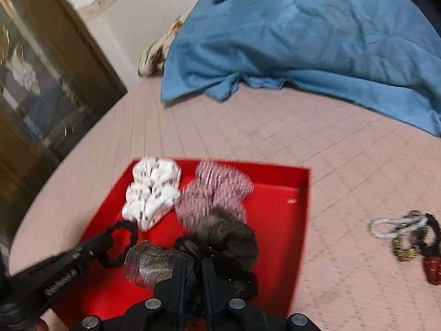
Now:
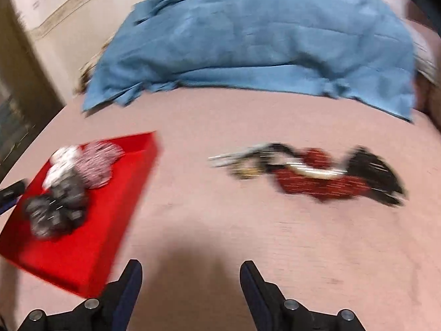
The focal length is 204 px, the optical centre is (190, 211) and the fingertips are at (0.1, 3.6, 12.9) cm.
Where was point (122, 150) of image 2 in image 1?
[251, 183]
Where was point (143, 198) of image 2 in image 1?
[298, 274]
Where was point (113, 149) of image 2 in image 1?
[243, 181]
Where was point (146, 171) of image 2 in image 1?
[303, 229]
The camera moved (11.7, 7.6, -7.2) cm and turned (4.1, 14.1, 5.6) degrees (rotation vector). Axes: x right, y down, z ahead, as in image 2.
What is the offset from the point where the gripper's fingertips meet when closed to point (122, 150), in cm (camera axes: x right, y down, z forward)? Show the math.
In image 1: (251, 183)
Lens distortion: too large to triangulate
Estimated depth ≈ 30.6 cm
Right of the camera ≈ -11.0 cm
Down from the camera ≈ -9.7 cm
From the fingertips = (right, down, depth) − fingertips = (-11.0, -9.7, 30.6) − (0.1, 3.6, 12.9) = (-11.1, -13.3, 17.7) cm
If I closed now, would that point be between the fingertips? no
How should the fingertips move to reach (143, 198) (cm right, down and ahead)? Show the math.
In image 1: (298, 274)
Lens distortion: too large to triangulate
Estimated depth ≈ 24.6 cm
Right of the camera = (x − centre x) × depth / focal length = (143 − 190) × 24.6 / 204 = -5.7 cm
Down from the camera = (y − centre y) × depth / focal length = (198 − 211) × 24.6 / 204 = -1.6 cm
From the fingertips = (right, down, depth) − fingertips = (-5.7, -1.6, 24.6) − (0.1, 3.6, 12.9) = (-5.8, -5.2, 11.7) cm
If I closed now, would that point be between the fingertips? no
